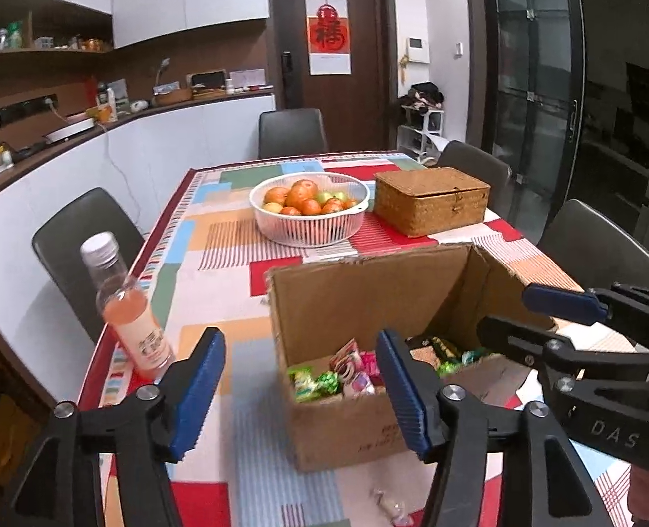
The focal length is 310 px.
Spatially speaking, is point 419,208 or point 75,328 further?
point 75,328

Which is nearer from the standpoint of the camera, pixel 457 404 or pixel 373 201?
pixel 457 404

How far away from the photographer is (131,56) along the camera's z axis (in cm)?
147.6

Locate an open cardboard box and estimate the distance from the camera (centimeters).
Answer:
(354, 295), 31.4 centimeters

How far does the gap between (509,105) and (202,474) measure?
2093mm

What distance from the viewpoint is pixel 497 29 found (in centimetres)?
123.1

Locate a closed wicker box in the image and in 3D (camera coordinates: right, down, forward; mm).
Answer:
[432, 200], at (219, -124, 585)

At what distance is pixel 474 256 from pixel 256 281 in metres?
0.341

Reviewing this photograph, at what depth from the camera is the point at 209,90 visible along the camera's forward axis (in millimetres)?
1678

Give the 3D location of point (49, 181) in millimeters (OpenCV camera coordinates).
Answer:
(-963, -286, 726)

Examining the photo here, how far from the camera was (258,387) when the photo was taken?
339 millimetres

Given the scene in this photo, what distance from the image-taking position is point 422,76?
2.037 m

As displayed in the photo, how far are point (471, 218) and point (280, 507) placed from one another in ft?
2.202

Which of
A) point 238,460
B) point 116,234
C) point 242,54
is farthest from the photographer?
point 242,54

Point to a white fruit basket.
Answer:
[312, 210]

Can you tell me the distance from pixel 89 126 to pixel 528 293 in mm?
1542

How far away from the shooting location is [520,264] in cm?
53.2

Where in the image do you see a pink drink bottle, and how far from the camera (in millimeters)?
(130, 315), 284 millimeters

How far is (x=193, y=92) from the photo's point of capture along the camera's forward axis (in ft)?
5.447

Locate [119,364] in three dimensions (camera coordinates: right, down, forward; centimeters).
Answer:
(-28.3, 14.5, 34.3)

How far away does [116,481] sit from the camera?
0.208m
